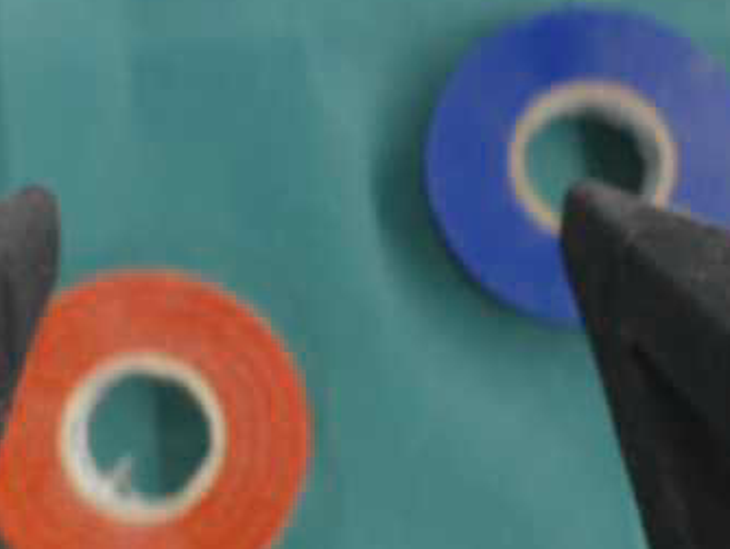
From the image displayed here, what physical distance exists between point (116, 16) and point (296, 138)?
0.182 ft

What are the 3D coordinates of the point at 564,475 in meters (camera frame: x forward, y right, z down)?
(0.335, 0.047, 0.047)

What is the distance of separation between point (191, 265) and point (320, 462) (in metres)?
0.06

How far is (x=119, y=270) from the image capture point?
33.8 centimetres

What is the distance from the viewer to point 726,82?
32.9 cm

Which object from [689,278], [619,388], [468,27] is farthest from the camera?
[468,27]

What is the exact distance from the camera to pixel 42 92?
34.3cm

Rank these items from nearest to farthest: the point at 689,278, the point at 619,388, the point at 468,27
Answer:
the point at 689,278 < the point at 619,388 < the point at 468,27

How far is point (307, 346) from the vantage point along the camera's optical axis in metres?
0.34

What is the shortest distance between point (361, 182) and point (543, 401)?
0.07 m

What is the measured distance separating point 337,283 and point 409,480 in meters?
0.05

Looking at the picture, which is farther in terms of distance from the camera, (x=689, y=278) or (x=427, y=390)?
(x=427, y=390)

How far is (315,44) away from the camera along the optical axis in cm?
34.6

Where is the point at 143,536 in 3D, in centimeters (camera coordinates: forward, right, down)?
(31.4, -5.0, 5.9)

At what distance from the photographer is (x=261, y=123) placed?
343 mm

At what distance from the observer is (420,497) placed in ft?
1.10

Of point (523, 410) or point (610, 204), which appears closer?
point (610, 204)

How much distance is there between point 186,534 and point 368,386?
56mm

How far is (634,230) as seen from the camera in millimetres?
139

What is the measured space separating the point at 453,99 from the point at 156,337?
0.292 feet

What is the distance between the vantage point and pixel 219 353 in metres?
0.32

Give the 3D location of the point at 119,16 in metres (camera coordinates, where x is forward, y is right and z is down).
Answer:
(0.346, -0.062, -0.065)

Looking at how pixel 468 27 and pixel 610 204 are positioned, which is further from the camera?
pixel 468 27
